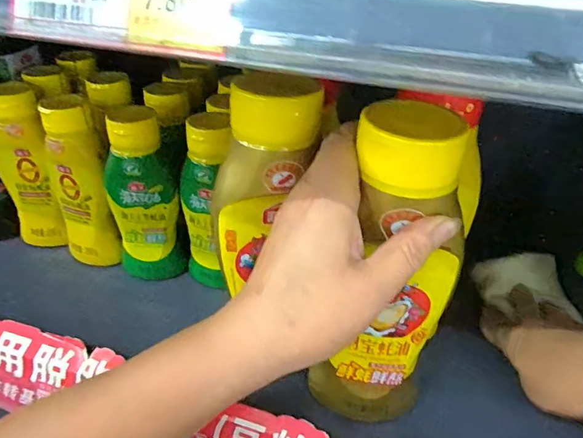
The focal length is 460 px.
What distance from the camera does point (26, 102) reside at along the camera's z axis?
1.262 feet

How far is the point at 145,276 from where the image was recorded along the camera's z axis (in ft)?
1.406

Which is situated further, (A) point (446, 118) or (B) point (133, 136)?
(B) point (133, 136)

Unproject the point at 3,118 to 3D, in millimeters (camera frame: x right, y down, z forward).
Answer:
(-248, -87, 394)

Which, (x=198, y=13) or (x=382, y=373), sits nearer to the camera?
(x=198, y=13)

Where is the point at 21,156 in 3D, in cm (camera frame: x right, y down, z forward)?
(-24.4, -5.6, 41.5)

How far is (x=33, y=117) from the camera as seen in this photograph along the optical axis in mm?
395

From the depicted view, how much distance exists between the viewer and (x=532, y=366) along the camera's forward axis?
30.1 centimetres

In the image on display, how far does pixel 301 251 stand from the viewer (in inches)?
8.09

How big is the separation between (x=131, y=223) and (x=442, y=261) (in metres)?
0.272

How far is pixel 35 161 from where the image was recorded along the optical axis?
41.9 cm

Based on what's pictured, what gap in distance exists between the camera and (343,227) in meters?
0.203

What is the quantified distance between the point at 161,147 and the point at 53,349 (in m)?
0.173

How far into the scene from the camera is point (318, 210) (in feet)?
0.677

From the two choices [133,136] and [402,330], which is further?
[133,136]

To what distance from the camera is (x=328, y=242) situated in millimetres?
201

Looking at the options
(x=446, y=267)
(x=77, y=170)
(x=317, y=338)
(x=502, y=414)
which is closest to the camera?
(x=317, y=338)

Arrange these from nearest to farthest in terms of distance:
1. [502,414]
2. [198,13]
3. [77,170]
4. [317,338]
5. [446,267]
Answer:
1. [198,13]
2. [317,338]
3. [446,267]
4. [502,414]
5. [77,170]

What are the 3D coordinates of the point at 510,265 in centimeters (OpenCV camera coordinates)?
(20.1, 4.3, 41.9)

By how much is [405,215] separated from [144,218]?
0.256 m

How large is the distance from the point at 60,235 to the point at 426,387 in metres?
0.366

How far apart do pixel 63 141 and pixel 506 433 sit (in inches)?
15.84

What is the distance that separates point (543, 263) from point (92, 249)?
1.387 ft
